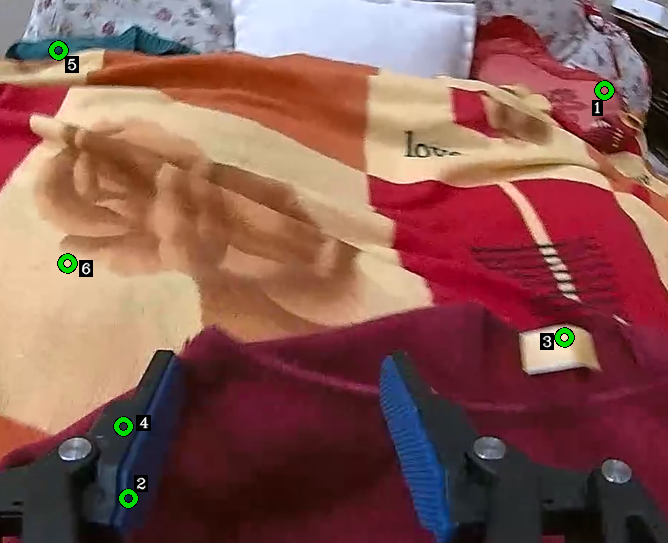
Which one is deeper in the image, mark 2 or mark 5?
mark 5

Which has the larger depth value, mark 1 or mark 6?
mark 1

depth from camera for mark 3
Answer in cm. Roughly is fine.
19

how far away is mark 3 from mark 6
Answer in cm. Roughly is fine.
23

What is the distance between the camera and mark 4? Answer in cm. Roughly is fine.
8

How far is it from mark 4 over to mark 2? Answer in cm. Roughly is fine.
2

